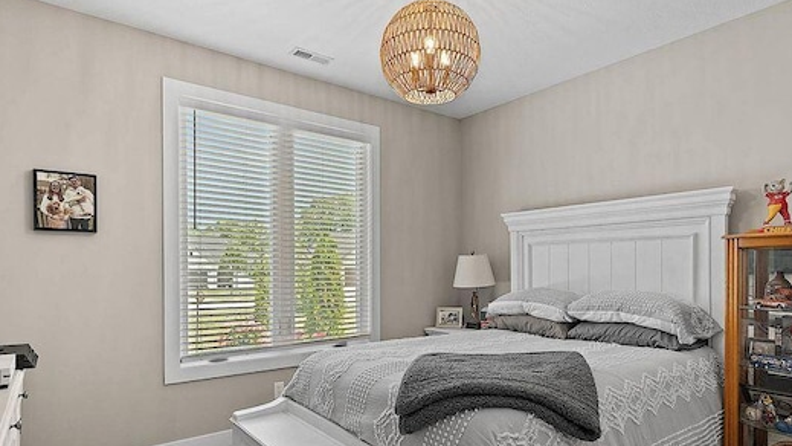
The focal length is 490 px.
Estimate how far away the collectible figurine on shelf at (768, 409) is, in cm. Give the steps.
Endpoints: (764, 393), (772, 424)
True size ≈ 16.2 cm
Size in pixels = √((772 - 764)² + (424 - 393)²) = 32 px
Depth = focal length × true size / size in pixels = 490 × 16.2 / 32 = 248.1 cm
